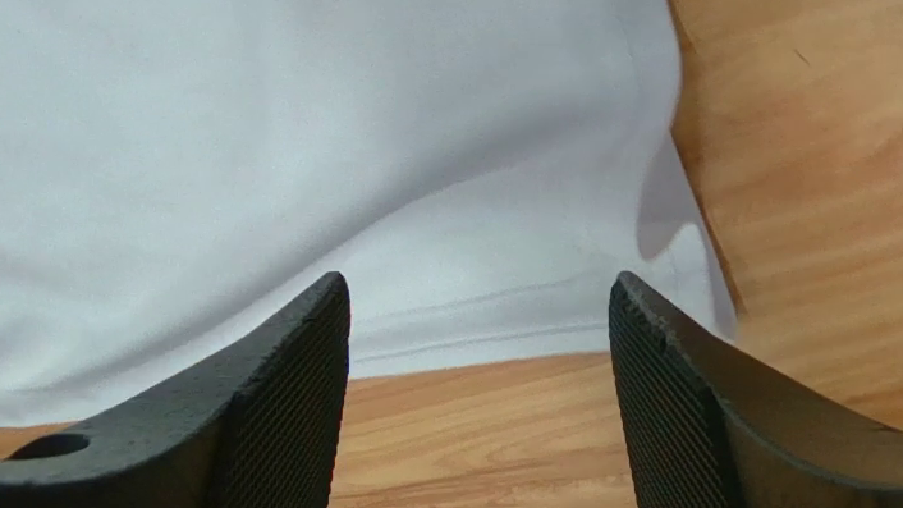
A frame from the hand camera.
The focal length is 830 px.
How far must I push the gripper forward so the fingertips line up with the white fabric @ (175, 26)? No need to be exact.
around 4 in
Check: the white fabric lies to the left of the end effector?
yep
